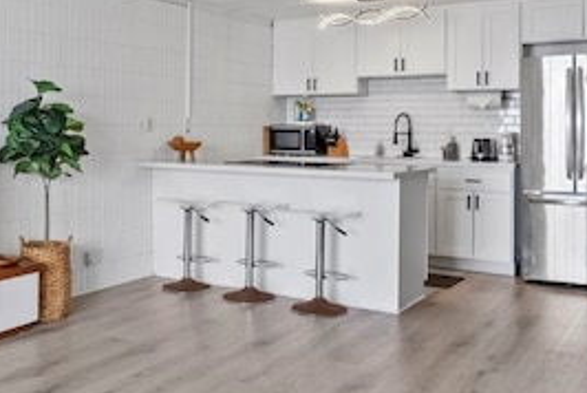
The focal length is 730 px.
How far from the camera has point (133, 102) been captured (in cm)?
580

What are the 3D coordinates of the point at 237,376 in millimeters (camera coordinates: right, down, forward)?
(-299, 904, 3779)

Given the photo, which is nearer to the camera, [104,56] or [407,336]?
[407,336]

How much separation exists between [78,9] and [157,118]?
1238mm

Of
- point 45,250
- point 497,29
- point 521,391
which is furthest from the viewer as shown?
point 497,29

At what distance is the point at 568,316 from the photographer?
5294mm

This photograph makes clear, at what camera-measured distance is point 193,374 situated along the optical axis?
3778 millimetres

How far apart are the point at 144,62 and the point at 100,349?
2680 millimetres

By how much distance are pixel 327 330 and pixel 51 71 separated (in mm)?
2585

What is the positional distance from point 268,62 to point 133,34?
7.12ft

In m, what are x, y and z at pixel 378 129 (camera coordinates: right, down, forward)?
(0.83, -0.69, 7.60)

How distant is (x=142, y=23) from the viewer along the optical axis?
5845mm

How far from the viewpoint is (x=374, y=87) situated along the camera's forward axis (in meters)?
7.61

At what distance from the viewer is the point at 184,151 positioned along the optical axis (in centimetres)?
604

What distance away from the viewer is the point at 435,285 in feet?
20.1

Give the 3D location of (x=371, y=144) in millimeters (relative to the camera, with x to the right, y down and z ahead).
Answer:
(767, -540, 7628)

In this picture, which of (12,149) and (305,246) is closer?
(12,149)

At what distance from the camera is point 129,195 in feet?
19.1

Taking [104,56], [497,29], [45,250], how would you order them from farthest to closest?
[497,29] > [104,56] > [45,250]

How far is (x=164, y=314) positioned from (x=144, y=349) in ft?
2.57

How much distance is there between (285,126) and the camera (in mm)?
7654

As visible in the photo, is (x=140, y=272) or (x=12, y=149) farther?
(x=140, y=272)

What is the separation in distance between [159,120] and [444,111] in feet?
9.19
